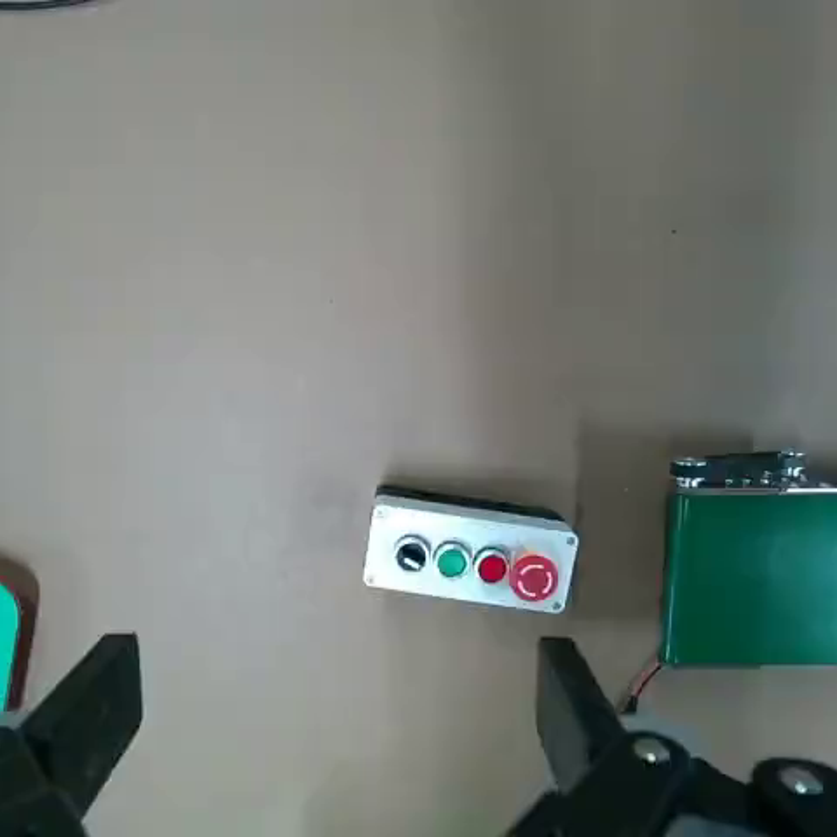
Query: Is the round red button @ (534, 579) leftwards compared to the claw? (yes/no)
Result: No.
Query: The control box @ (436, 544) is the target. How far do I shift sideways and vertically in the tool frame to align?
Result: In gripper coordinates, pointing the fingers straight at the control box @ (436, 544) calls for a shift of 4.8 centimetres right and 9.5 centimetres down.
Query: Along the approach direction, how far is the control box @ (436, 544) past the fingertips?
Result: Looks like 39.1 centimetres.
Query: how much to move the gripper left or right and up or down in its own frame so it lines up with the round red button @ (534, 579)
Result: The in-plane displacement from the gripper axis to the round red button @ (534, 579) amounts to 12.5 centimetres right and 11.8 centimetres down.
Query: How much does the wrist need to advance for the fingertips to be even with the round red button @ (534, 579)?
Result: I'd say 37.2 centimetres.
